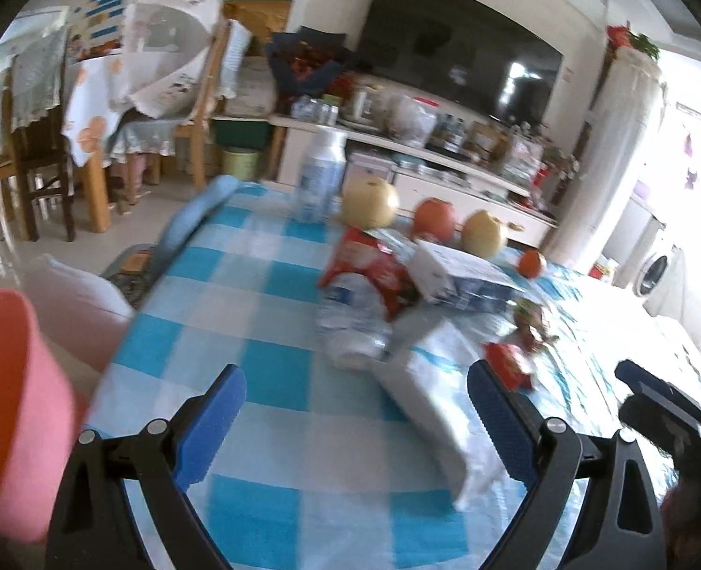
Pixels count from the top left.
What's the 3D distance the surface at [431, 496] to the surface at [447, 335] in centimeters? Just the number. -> 12.9
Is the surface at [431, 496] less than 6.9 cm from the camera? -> Nope
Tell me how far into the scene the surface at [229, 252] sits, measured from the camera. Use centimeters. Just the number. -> 30.6
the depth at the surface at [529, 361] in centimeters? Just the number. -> 28.3
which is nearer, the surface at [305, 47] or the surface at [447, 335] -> surface at [447, 335]
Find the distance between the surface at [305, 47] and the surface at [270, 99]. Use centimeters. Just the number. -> 33.2
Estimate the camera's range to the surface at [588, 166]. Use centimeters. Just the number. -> 126.0
